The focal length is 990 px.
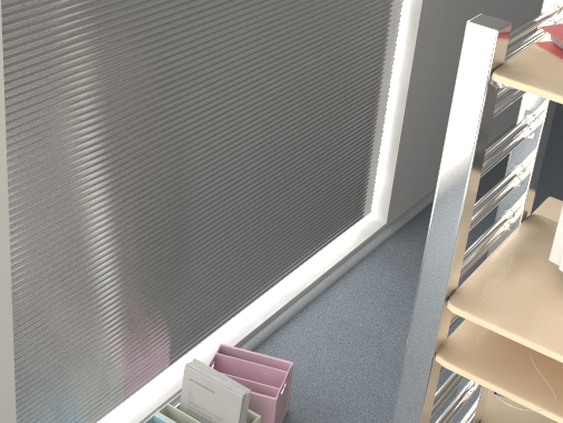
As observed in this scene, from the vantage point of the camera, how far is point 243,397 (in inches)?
112

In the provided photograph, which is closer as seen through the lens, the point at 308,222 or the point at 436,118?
the point at 308,222

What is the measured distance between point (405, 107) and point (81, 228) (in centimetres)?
172

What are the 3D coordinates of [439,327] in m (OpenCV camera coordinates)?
(0.38, 0.27, 2.36)

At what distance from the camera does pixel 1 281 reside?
7.64ft

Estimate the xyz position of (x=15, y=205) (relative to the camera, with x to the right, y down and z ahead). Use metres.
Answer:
(-0.63, -0.02, 2.37)

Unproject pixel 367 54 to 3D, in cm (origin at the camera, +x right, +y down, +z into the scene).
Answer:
(32, -58, 362)

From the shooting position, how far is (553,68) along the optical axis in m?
2.06

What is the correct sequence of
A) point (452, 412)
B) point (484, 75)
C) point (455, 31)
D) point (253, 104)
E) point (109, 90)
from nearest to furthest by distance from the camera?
point (484, 75), point (109, 90), point (452, 412), point (253, 104), point (455, 31)

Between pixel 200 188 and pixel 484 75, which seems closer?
pixel 484 75

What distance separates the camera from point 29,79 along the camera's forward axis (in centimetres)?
225

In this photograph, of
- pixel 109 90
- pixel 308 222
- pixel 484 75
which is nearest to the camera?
pixel 484 75

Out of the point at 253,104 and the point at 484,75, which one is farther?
the point at 253,104

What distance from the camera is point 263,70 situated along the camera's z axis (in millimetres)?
3062

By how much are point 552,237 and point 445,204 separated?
535mm

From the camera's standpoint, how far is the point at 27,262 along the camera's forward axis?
249 cm

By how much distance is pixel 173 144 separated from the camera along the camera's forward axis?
281 cm

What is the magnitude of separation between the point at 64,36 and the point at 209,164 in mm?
817

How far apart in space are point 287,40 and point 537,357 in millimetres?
1288

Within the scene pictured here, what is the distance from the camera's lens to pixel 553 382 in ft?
7.71

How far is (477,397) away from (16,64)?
65.5 inches

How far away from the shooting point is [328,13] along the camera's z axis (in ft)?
10.7

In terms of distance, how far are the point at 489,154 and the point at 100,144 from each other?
0.98 metres
